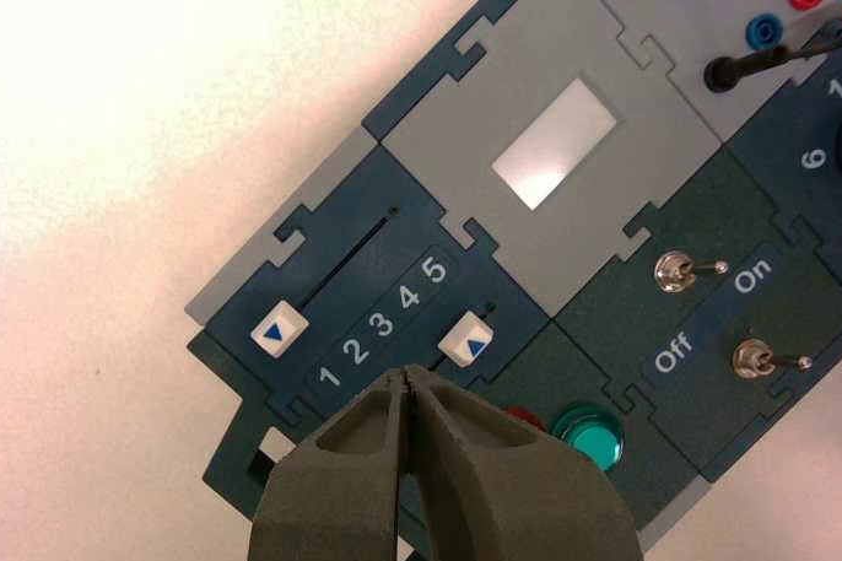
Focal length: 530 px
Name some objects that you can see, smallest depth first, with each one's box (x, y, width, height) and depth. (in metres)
black probe plug: [703, 44, 89, 49], 0.202 m
green push button: [552, 405, 72, 66], 0.214 m
metal toggle switch: [654, 250, 75, 43], 0.215 m
metal toggle switch: [732, 339, 81, 40], 0.218 m

